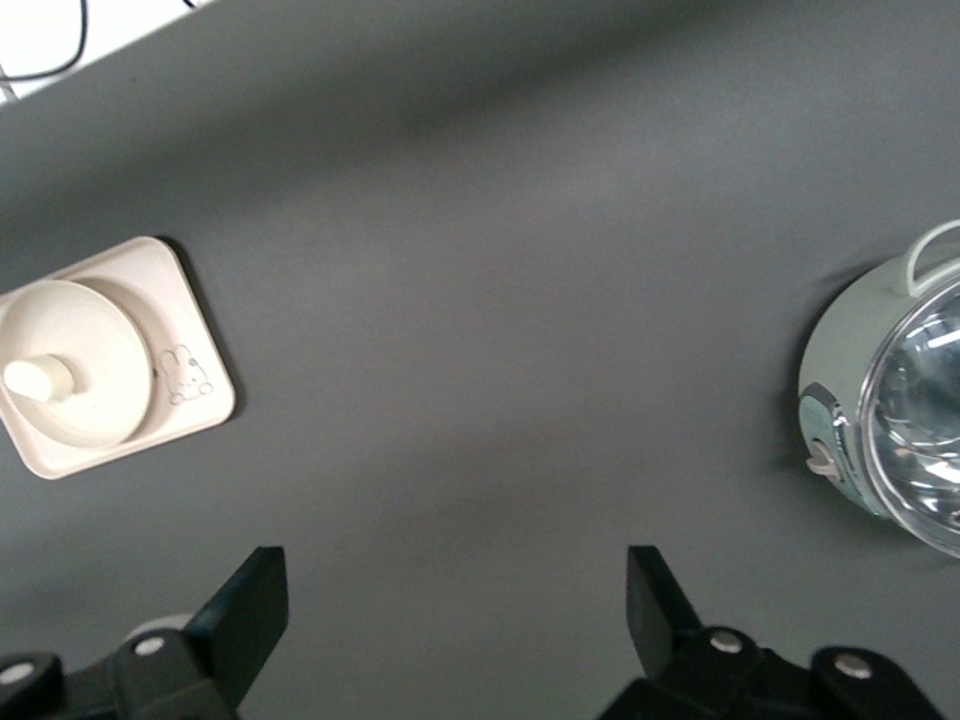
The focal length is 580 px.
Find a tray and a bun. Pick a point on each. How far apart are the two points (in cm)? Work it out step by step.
Tray: pixel (186, 396), depth ≈ 67.3 cm
Bun: pixel (29, 378), depth ≈ 67.1 cm
Difference across the image ≈ 18.6 cm
Depth difference = 67.3 − 67.1 = 0.2 cm
Distance = √(difference across the image² + depth difference²) = √(18.6² + 0.2²) = 18.6 cm
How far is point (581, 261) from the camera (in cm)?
58.1
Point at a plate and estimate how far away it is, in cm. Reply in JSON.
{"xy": [90, 360], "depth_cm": 68.2}
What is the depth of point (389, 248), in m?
0.605
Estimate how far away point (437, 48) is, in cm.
55.9
